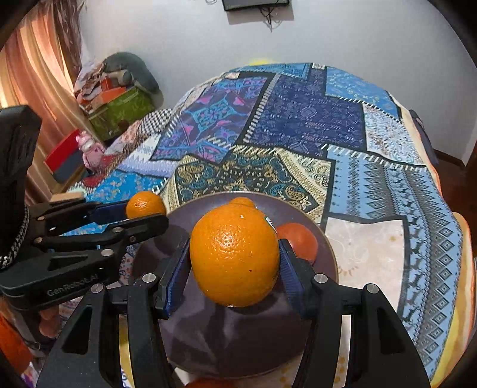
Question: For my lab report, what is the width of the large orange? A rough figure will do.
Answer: ~5 centimeters.

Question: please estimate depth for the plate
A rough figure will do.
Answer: ~12 centimeters.

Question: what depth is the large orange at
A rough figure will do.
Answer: ~9 centimeters.

